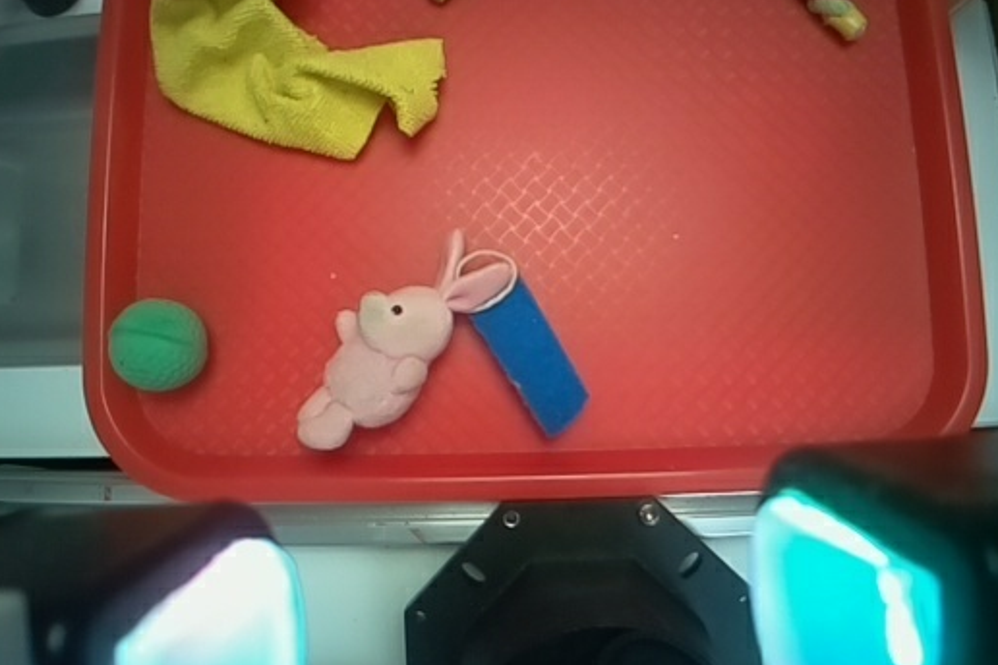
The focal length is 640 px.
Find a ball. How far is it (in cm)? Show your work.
Position in the image: (157, 345)
Edges: (109, 346), (207, 346)
Size in pixels = 207 - 109 = 98 px
Real size ≈ 3.8 cm
Distance = focal length · real size / size in pixels = 640 · 3.8 / 98 = 24.8 cm
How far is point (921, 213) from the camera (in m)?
0.293
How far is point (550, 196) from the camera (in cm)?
29.2
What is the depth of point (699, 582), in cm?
25.7
